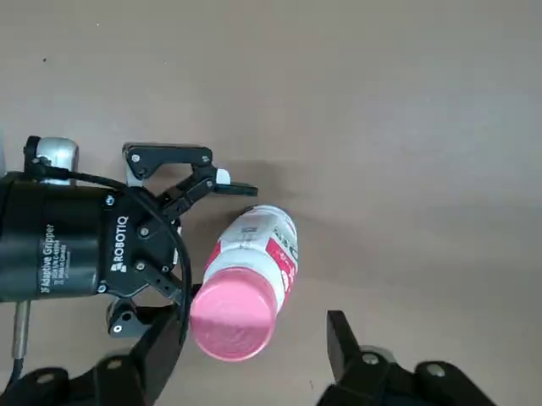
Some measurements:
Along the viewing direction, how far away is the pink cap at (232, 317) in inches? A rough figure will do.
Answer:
It's 6 inches away.
